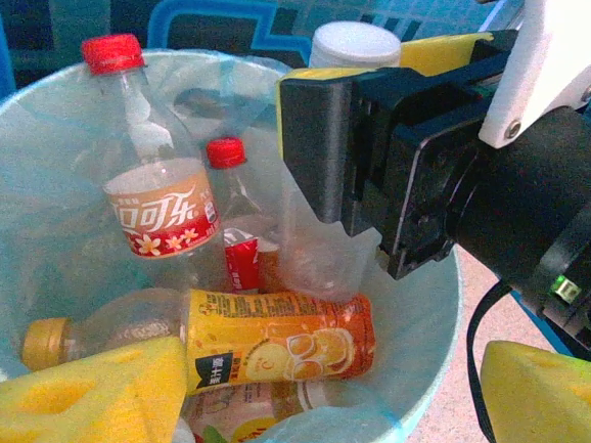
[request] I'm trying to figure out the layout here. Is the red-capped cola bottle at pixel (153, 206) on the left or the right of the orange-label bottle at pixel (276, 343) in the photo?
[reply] Left.
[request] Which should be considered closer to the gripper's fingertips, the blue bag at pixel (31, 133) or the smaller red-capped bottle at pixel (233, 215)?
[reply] The blue bag.
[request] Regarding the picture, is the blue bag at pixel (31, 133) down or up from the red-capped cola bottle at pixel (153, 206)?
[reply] Up.
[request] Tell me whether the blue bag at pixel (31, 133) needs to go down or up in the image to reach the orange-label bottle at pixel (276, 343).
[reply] Down.
